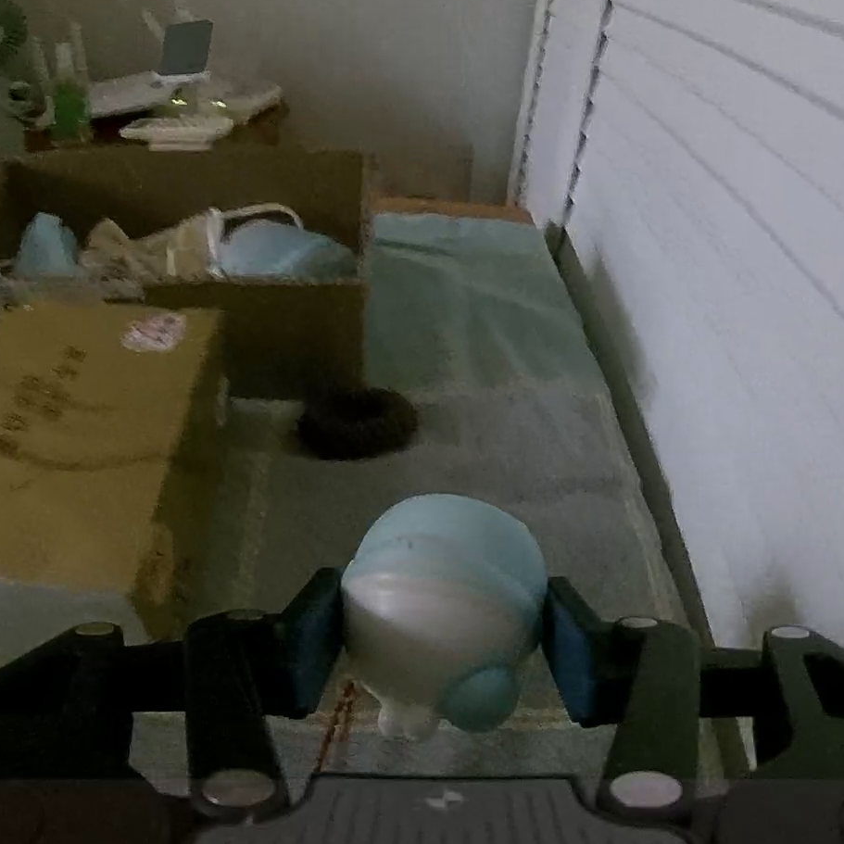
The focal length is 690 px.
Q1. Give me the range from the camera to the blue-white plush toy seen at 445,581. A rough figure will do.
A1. Roughly 12 cm.

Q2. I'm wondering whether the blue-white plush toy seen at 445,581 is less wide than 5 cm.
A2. Yes.

